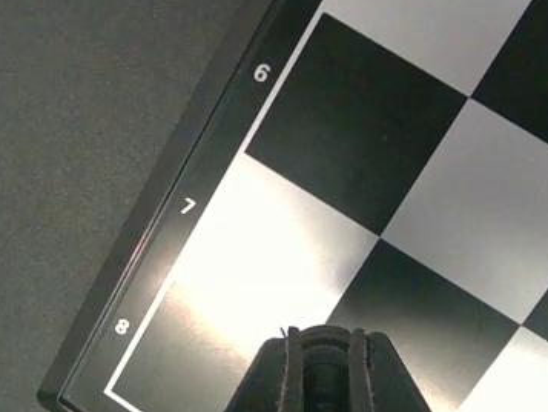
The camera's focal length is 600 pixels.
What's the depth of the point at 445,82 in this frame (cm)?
Close to 10.8 centimeters.

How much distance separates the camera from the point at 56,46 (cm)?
Around 14.1 centimeters.

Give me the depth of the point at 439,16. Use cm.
About 10.5 centimeters from the camera.

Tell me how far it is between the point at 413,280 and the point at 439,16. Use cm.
Straight line: 5.0 centimeters.

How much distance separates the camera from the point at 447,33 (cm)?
10.6 centimeters from the camera.

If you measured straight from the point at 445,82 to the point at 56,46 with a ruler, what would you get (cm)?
approx 9.1 centimeters

